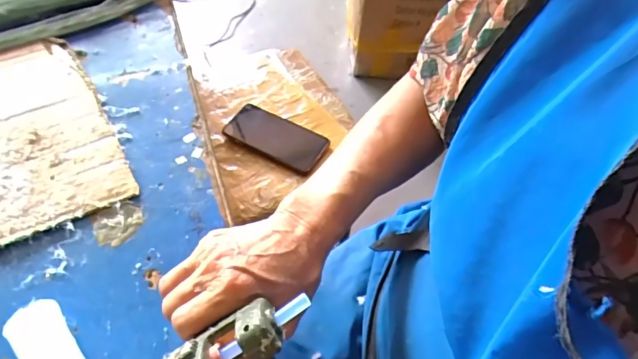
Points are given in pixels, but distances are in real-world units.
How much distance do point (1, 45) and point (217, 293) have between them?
440mm

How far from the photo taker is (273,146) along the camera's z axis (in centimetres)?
68.7

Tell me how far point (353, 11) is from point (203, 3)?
2.397 feet

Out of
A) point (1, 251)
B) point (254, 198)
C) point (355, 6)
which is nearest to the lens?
point (1, 251)

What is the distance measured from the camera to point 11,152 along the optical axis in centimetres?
38.2

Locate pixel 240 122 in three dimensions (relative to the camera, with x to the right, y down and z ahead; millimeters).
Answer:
(-135, -96, 711)

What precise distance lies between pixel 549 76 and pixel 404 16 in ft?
3.74

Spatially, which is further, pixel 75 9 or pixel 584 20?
pixel 75 9

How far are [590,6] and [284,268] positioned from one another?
207 mm

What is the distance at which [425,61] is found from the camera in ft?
1.10

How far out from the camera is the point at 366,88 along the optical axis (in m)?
1.50

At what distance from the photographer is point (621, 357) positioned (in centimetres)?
14.5

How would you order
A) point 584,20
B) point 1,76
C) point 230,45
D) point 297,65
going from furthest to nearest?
1. point 230,45
2. point 297,65
3. point 1,76
4. point 584,20

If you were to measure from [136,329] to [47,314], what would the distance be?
0.06 meters

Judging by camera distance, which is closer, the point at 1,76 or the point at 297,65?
the point at 1,76

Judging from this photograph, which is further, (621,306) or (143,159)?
(143,159)

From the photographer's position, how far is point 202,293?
0.828 ft

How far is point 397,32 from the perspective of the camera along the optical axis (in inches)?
51.90

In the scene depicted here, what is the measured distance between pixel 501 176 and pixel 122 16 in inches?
20.18

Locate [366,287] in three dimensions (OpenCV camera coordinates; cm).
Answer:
(4.3, 9.8, 38.5)

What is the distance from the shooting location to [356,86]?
4.861ft

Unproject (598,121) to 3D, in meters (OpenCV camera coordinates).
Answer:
(0.111, -0.023, 0.177)

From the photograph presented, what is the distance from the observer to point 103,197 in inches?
14.26
